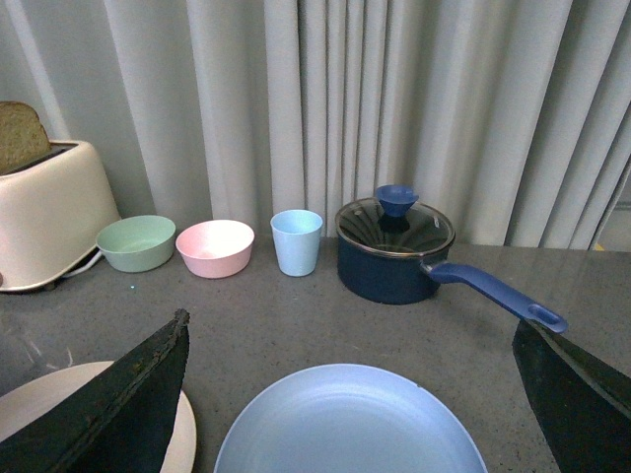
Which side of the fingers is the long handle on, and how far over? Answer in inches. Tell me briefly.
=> Looks like 7.0 inches to the right.
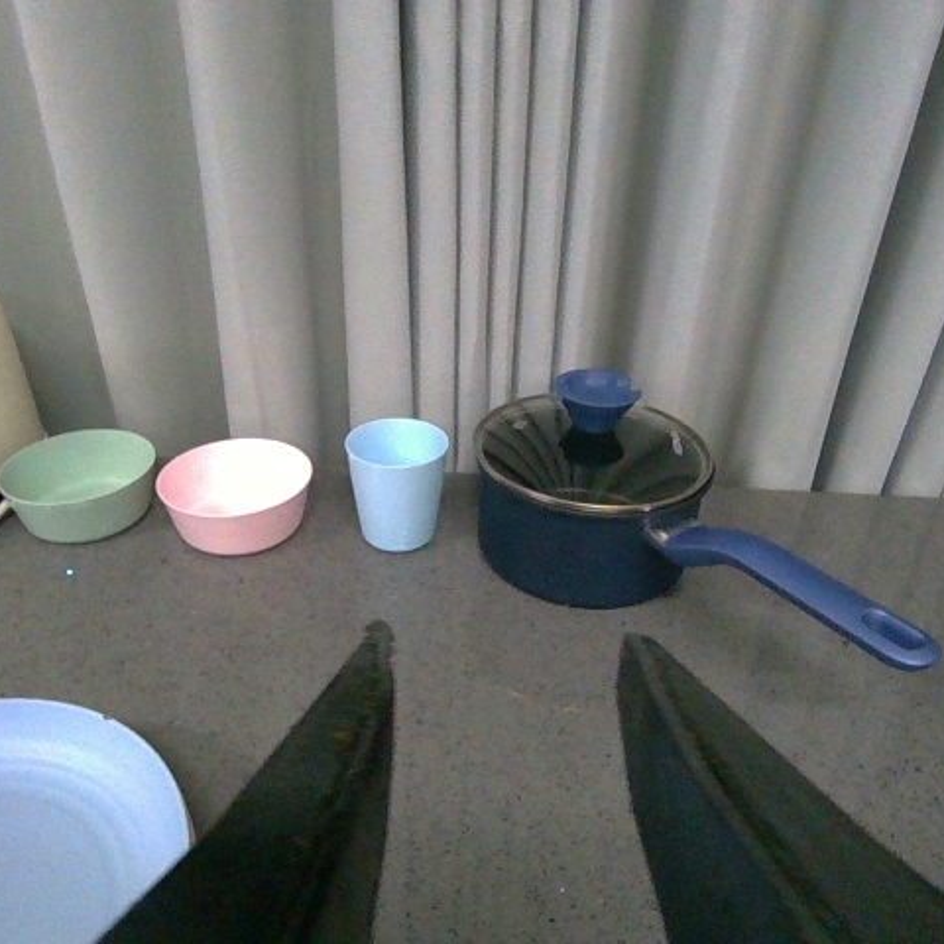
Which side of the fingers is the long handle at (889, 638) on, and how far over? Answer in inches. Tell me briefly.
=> Looks like 8.2 inches to the right.
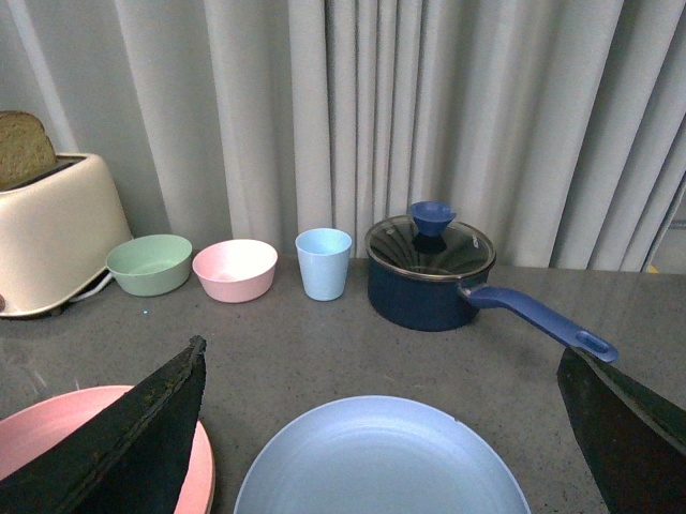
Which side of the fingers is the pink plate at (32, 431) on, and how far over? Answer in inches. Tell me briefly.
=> Looks like 11.2 inches to the left.
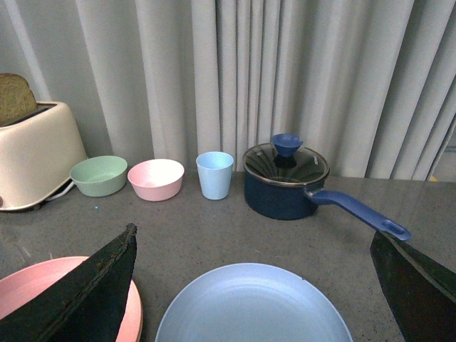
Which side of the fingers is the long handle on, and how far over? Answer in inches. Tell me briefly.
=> Looks like 7.2 inches to the right.
